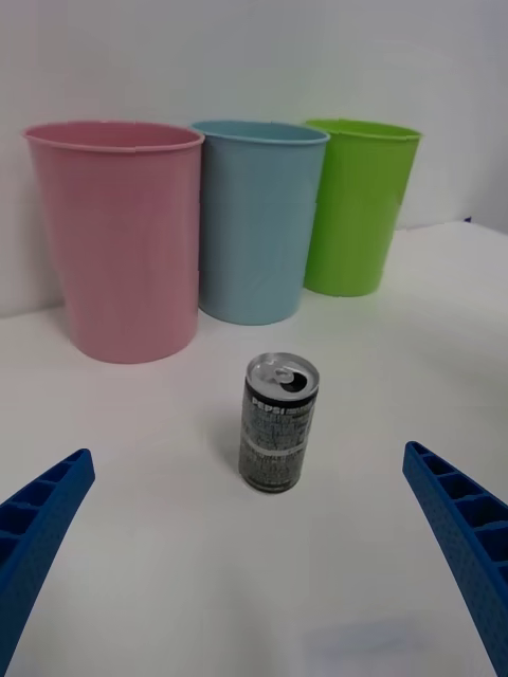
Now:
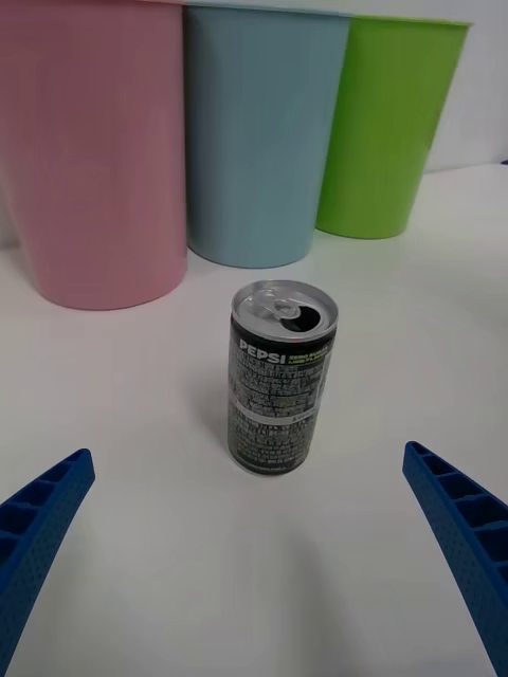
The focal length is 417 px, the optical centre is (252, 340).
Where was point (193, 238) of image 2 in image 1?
[203, 301]
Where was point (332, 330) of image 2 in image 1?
[315, 390]
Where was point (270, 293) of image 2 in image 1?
[272, 363]
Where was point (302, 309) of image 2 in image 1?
[294, 375]
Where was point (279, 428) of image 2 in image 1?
[279, 458]
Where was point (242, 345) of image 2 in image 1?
[254, 401]
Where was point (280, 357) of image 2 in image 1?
[281, 409]
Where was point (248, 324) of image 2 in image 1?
[257, 386]
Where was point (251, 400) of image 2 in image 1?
[259, 438]
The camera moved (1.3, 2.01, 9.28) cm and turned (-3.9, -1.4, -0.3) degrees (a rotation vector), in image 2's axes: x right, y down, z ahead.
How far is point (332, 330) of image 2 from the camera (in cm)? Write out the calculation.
Same point in image 1: (315, 390)
Lens distortion: small
Corrected for the turn = (315, 390) rotated by (3.9, 1.4, 0.3) degrees = (325, 362)
Parallax in y = 362 - 330 = 32 px
Pixels from centre = 362 - 340 = 22 px
Depth = (focal length × move down - pixels from centre × move ahead) / parallax = (417 × 2.01 - 22 × 9.28) / 32 = (838.17 - 204.16) / 32 = 634.01 / 32 = 19.8 cm
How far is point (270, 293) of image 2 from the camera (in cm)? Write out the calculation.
Same point in image 1: (272, 363)
Lens distortion: small
Corrected for the turn = (272, 363) rotated by (3.9, 1.4, 0.3) degrees = (282, 335)
Parallax in y = 335 - 293 = 42 px
Pixels from centre = 335 - 340 = -5 px
Depth = (focal length × move down - pixels from centre × move ahead) / parallax = (417 × 2.01 - (-5) × 9.28) / 42 = (838.17 - (-46.4)) / 42 = 884.57 / 42 = 21.1 cm
